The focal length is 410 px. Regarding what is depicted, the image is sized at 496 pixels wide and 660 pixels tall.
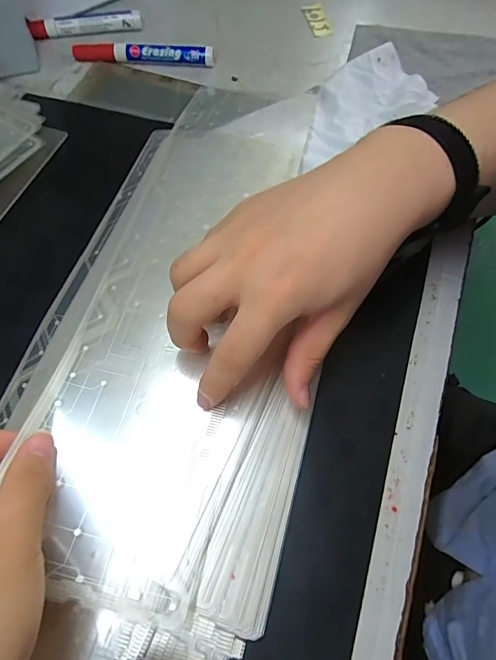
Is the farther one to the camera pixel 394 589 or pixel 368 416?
pixel 368 416

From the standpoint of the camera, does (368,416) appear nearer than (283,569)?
No

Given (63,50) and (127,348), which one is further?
(63,50)

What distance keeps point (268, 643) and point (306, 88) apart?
0.428m

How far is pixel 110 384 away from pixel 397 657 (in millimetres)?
204

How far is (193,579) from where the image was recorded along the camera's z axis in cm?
19.7

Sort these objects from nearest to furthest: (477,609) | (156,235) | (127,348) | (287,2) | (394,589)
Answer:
(394,589) → (127,348) → (156,235) → (477,609) → (287,2)

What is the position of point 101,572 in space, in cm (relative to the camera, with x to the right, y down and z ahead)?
(-7.1, 11.7, 19.2)

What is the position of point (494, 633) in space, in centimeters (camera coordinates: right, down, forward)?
(18.9, 23.3, 31.5)

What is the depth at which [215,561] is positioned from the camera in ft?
0.674

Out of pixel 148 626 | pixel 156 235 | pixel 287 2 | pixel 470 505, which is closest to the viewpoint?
pixel 148 626

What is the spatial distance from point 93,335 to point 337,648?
0.702ft

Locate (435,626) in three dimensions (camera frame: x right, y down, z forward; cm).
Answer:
(16.8, 26.6, 36.7)

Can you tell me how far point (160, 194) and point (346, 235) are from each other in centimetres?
17.1

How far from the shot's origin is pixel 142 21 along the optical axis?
0.433 metres

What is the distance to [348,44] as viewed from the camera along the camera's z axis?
43.4 cm

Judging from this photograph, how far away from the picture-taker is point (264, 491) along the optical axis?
0.223 m

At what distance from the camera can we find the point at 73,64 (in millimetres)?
413

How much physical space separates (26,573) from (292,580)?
0.412 ft

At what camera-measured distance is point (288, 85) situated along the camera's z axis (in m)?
0.391

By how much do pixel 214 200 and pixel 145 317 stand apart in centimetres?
10.8

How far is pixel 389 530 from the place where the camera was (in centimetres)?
22.2

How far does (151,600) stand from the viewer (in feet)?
0.623
